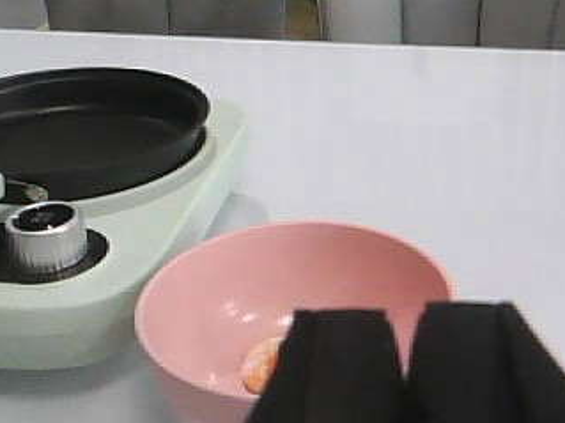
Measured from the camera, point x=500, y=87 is 0.772 meters away.
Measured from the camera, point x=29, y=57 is 0.882 meters away.
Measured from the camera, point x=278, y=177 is 0.618 meters away.
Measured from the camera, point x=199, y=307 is 0.406 meters away.
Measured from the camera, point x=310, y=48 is 0.894 meters away.
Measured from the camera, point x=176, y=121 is 0.558 meters away.
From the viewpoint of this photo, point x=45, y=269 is 0.400 meters away.
